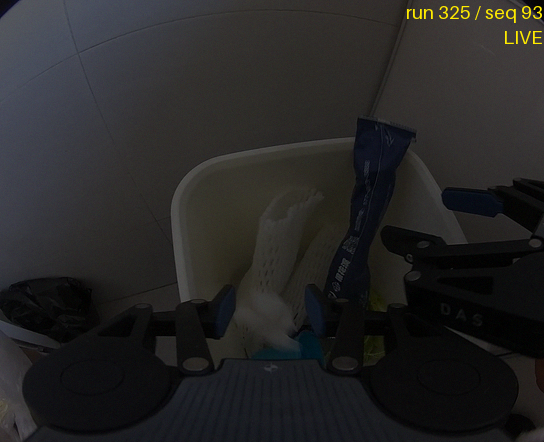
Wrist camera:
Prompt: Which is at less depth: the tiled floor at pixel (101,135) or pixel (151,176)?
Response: the tiled floor at pixel (101,135)

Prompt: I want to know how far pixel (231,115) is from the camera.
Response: roughly 28.8cm

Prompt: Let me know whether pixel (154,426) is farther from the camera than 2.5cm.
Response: yes

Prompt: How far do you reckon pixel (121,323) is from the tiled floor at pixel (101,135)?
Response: roughly 25.6cm

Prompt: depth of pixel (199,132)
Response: roughly 29.2cm

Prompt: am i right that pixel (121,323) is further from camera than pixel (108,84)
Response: no

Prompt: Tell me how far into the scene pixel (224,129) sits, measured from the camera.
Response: roughly 30.2cm

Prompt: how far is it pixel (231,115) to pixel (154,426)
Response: roughly 31.3cm

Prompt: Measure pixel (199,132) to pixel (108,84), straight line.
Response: roughly 13.4cm

